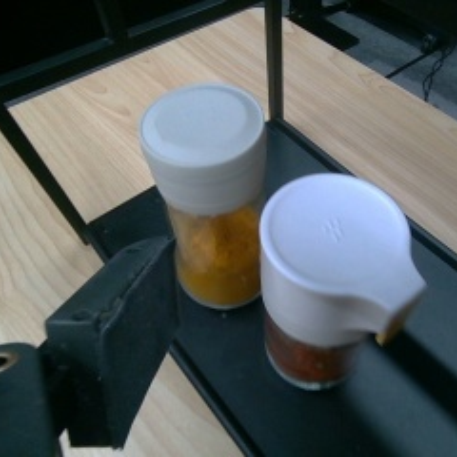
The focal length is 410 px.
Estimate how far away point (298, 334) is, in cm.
18.0
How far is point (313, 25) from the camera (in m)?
1.75
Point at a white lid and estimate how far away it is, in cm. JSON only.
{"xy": [202, 136], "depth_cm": 17.9}
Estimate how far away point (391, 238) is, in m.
0.16
